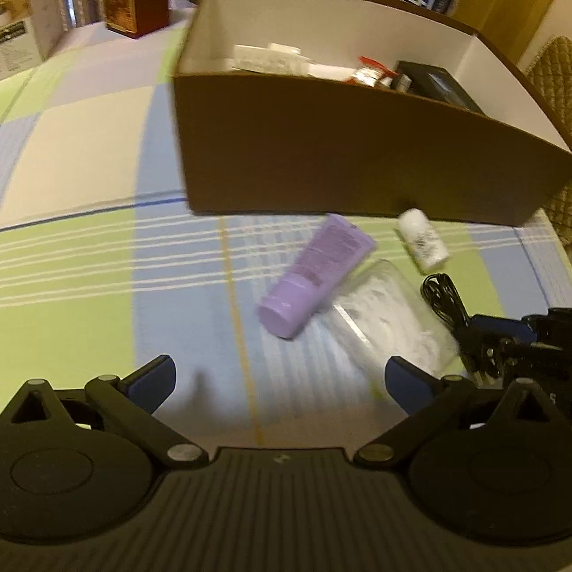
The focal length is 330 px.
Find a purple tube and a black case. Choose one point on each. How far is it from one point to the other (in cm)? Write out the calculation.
Purple tube: pixel (316, 273), depth ≈ 20.6 cm
Black case: pixel (435, 86), depth ≈ 29.8 cm
Offset in the image plane ≈ 26.6 cm
Depth offset = 29.8 - 20.6 = 9.2 cm
Total distance = sqrt(offset in the image plane^2 + depth offset^2) = sqrt(26.6^2 + 9.2^2) = 28.1 cm
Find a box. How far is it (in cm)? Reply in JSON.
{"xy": [356, 145], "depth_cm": 18.6}
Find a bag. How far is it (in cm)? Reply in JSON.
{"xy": [391, 320], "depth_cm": 19.8}
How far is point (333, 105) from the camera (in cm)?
15.7
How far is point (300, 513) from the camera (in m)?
0.044
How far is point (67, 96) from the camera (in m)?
0.287
